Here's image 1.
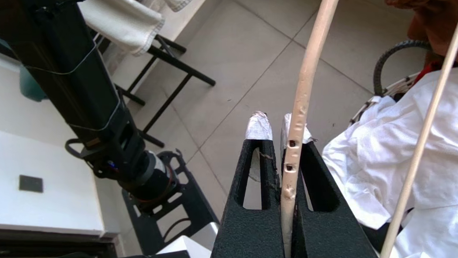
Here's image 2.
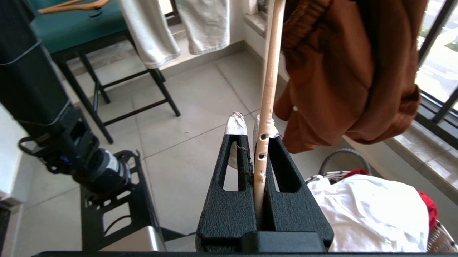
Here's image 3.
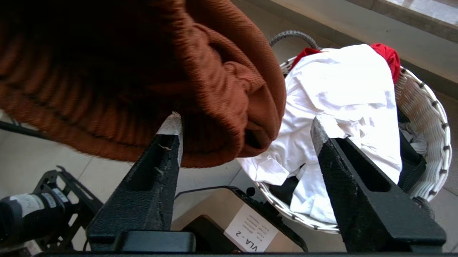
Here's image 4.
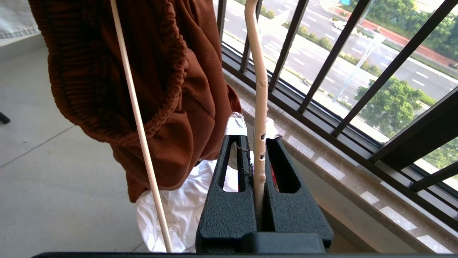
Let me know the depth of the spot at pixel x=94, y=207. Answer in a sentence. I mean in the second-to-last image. The spot at pixel x=94, y=207 has a depth from the camera of 17.8 inches.
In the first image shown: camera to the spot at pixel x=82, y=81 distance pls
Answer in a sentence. The estimated depth of the spot at pixel x=82, y=81 from the camera is 16.1 inches.
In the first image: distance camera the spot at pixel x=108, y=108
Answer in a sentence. Seen from the camera, the spot at pixel x=108, y=108 lies at a depth of 18.2 inches.
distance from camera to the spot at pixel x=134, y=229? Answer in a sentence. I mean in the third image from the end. Relative to the camera, the spot at pixel x=134, y=229 sits at a depth of 19.3 inches.
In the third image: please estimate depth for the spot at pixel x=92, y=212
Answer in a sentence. The spot at pixel x=92, y=212 has a depth from the camera of 17.5 inches.
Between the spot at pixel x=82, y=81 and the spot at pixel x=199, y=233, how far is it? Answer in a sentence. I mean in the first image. From the spot at pixel x=199, y=233 to the spot at pixel x=82, y=81 it is 12.9 inches.
